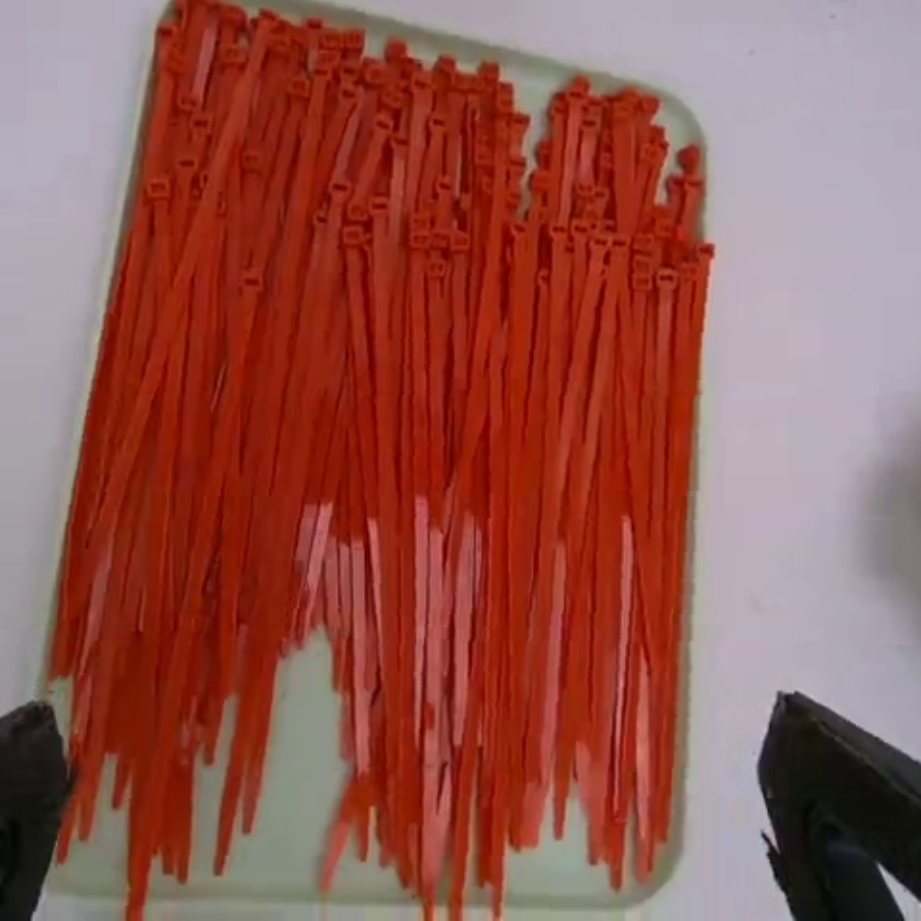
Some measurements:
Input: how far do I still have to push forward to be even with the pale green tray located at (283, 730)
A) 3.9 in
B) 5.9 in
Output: B
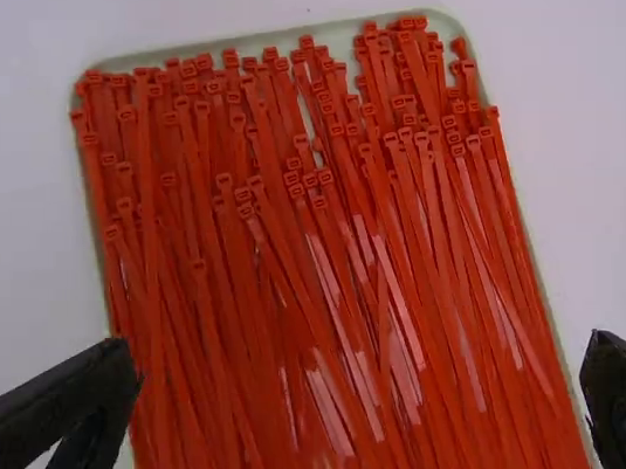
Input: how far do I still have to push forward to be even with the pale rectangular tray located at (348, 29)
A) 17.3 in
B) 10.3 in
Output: B
